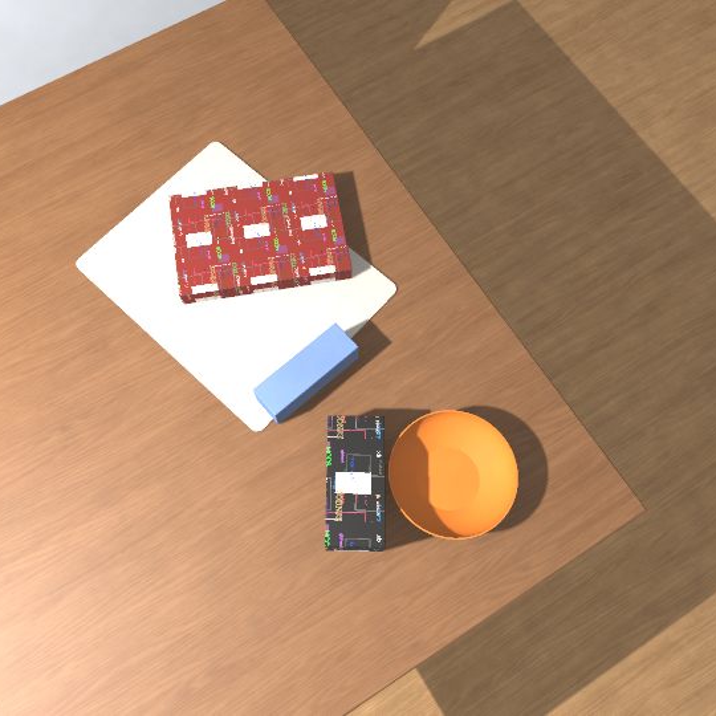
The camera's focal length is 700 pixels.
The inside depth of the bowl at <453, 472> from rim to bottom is 4 cm.
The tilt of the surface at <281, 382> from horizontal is 0 deg.
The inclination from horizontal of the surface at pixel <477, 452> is 30 deg.
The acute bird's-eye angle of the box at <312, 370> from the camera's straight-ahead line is 44 deg.
